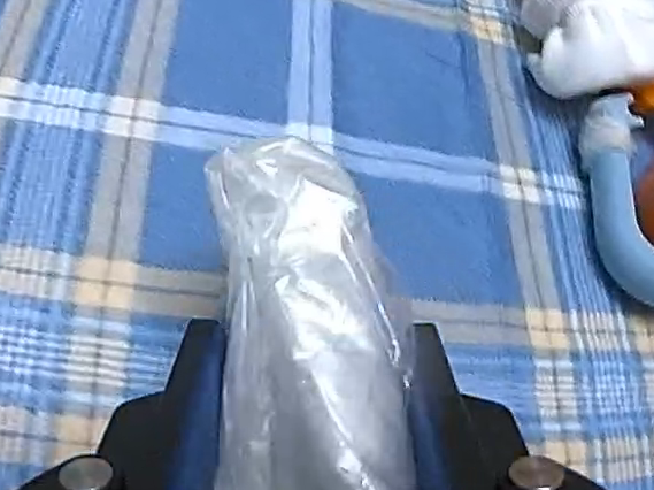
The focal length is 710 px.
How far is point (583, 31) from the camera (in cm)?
21.5
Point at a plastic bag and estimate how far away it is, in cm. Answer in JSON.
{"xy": [297, 309], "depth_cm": 10.4}
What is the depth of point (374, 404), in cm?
9.9
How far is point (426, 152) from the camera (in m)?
0.203
